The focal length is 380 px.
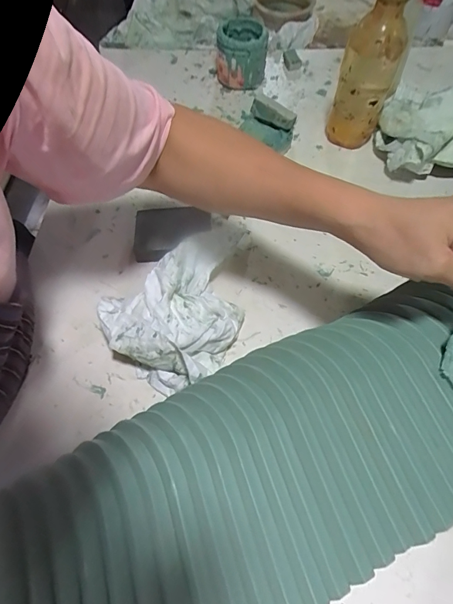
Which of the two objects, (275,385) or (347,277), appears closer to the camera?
(275,385)

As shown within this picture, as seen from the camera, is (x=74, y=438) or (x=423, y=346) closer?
(x=423, y=346)

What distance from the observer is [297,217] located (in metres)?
0.319

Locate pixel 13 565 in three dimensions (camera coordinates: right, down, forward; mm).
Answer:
(-142, 176, 255)

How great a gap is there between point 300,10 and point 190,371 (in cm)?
77.4

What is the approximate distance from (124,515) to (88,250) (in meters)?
0.346

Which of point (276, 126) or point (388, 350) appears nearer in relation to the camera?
point (388, 350)

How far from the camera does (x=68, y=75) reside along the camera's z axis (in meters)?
0.247

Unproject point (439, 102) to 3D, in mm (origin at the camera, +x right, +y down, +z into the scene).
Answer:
(274, -257, 492)

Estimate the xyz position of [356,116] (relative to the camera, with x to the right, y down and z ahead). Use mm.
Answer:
(182, -259, 535)

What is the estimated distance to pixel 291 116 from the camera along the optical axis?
573mm

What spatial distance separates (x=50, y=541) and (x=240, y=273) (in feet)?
1.090

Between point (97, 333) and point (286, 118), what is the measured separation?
407 mm

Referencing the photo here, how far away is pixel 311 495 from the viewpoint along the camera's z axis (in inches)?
10.29

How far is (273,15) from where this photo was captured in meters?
0.746

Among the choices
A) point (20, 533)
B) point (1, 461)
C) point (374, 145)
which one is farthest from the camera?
point (374, 145)

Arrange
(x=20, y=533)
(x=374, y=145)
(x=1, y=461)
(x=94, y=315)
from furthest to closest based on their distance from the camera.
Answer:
(x=374, y=145) > (x=94, y=315) > (x=1, y=461) > (x=20, y=533)

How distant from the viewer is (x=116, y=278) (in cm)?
49.0

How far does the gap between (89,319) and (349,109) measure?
448 mm

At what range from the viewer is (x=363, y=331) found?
322mm

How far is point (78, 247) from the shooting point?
512mm

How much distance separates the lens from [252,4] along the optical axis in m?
0.778

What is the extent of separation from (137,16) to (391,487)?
850mm
